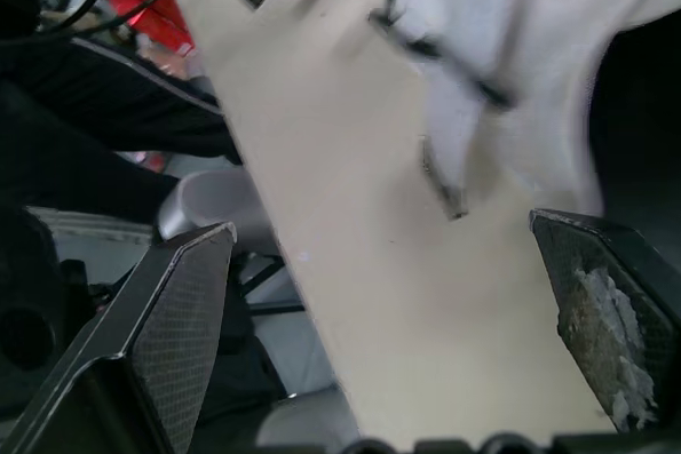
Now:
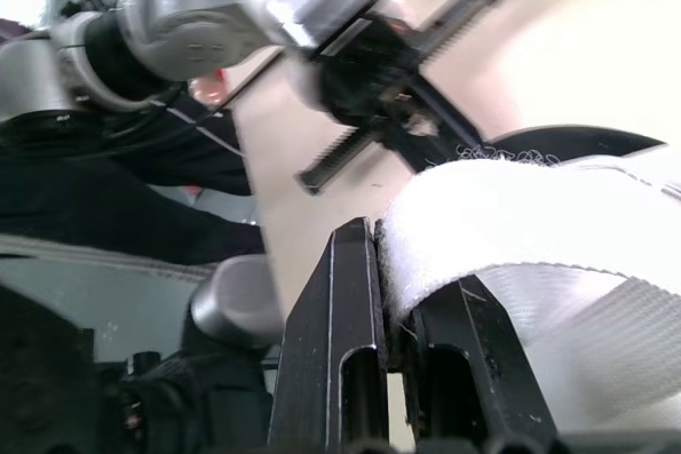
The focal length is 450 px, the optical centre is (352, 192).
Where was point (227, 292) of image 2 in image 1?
[192, 203]
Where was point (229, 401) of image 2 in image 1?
hidden
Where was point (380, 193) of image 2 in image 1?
[327, 19]
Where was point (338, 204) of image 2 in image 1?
[286, 45]
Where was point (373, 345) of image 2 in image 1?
on the gripper
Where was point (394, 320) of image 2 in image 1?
on the gripper
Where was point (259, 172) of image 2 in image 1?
[204, 47]
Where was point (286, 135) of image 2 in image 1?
[228, 4]
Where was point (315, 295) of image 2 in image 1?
on the gripper
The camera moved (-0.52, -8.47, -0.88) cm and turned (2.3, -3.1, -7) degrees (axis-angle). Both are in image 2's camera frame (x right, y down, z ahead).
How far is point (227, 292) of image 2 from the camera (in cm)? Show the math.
Same point in image 1: (192, 203)
Lens distortion: small
Without the rotation = (192, 203) rotated by (-2.3, 3.1, 7) degrees = (218, 203)
Shift in y = 203 - 292 = -89 px
Pixels from centre = 203 - 192 = 11 px
Depth = (focal length · move down - pixels from centre · move ahead) / shift = (450 · (-8.47) - 11 · (-0.88)) / (-89) = (-3811.5 - (-9.68)) / (-89) = -3801.82 / (-89) = 42.7 cm
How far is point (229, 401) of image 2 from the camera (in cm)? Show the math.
Same point in image 1: hidden, so can't triangulate
Estimated depth ≈ 35.6 cm
